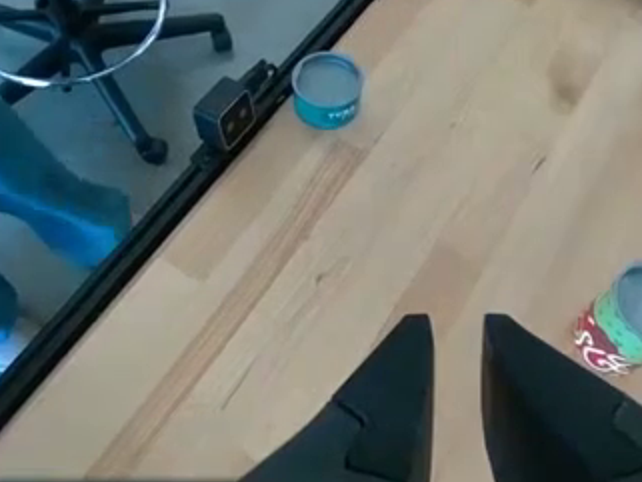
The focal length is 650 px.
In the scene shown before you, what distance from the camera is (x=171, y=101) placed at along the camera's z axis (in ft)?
5.312

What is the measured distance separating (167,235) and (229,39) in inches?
48.78

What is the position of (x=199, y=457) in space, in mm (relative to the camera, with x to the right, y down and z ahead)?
(-86, 154, 473)

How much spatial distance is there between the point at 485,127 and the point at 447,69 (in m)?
0.077

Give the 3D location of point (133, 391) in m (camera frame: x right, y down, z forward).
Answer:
(-0.138, 0.111, 0.494)

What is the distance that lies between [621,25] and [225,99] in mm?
434

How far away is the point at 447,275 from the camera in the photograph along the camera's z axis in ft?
1.753

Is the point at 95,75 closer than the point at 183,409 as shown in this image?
No

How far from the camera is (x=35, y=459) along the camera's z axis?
47.4 cm

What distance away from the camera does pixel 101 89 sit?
5.018ft

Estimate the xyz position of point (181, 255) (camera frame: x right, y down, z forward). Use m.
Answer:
(-0.113, 0.011, 0.544)

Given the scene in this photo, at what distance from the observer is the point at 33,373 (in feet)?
1.635

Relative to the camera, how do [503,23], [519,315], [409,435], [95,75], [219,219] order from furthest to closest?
[95,75] > [503,23] > [219,219] > [519,315] > [409,435]

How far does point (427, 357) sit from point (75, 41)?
163.6cm

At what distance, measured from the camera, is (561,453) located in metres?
0.066

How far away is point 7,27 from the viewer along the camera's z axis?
1.593m

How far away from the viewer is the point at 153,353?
1.664ft

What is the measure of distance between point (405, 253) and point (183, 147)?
111.7 cm

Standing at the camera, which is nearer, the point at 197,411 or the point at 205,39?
the point at 197,411

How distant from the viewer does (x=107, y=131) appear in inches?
62.55

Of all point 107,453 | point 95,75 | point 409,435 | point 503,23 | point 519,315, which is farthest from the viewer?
point 95,75

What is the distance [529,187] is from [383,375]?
1.740 ft

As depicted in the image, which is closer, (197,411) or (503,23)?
(197,411)
